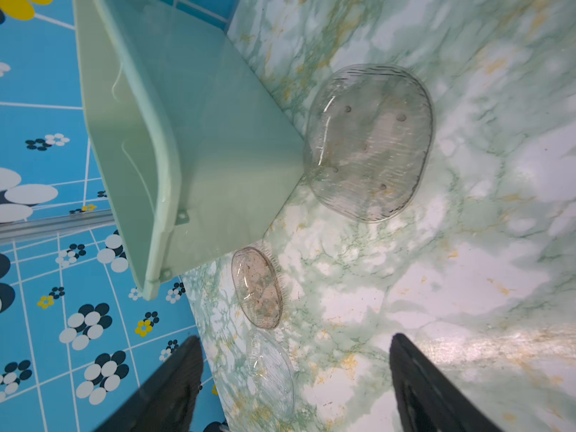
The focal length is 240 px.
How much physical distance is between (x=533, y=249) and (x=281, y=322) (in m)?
0.364

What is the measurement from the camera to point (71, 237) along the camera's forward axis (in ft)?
2.540

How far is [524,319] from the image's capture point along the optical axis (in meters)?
0.191

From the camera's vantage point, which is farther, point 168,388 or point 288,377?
point 288,377

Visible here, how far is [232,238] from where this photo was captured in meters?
0.350

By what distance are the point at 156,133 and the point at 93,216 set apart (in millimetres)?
830

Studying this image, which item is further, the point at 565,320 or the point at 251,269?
the point at 251,269

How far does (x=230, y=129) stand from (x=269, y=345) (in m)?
0.403

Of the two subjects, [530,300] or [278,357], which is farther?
[278,357]

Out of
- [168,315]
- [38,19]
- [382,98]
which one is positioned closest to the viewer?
[382,98]

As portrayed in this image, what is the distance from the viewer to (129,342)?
755mm

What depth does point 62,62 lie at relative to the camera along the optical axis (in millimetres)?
401

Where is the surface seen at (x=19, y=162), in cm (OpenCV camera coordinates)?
(-57.8, -10.8, 53.6)

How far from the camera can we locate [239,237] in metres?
0.365

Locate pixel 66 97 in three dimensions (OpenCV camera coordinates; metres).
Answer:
(-0.411, -0.207, 0.454)

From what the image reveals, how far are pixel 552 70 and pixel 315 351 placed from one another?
0.398 metres

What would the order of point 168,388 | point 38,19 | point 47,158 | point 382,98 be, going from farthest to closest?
point 47,158 > point 38,19 > point 382,98 > point 168,388

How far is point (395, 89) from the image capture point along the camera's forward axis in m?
0.229

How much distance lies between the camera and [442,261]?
0.227 metres

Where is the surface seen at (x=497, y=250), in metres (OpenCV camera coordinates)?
(0.173, 0.026, 0.195)

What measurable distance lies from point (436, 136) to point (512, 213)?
8.2cm

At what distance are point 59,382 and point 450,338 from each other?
0.900 metres

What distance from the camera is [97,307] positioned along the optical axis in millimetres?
744
